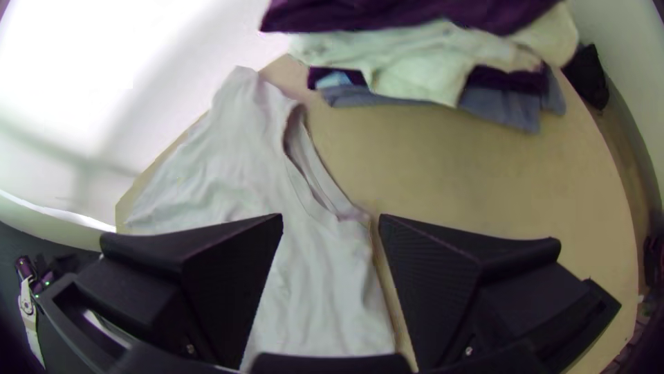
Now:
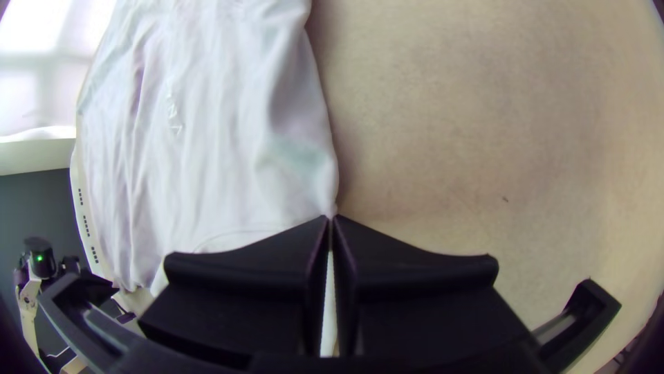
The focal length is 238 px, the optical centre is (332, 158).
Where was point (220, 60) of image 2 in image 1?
[316, 260]
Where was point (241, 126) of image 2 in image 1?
[336, 297]
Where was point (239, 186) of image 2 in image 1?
[336, 324]
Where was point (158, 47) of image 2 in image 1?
hidden
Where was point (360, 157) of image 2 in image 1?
[399, 309]
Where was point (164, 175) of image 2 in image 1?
[271, 316]
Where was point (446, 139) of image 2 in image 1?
hidden
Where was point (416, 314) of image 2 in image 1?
on the gripper
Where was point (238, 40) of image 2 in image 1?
[327, 250]
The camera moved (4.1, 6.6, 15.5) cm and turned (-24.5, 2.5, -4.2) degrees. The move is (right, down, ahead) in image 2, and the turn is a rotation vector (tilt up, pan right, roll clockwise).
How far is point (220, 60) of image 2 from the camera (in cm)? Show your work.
Match in image 1: (316, 260)
Lens distortion: too large to triangulate
Depth by eye ≈ 14.1 cm
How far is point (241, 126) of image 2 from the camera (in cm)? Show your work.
Match in image 1: (336, 297)
Lens distortion: too large to triangulate
Depth by eye ≈ 13.6 cm
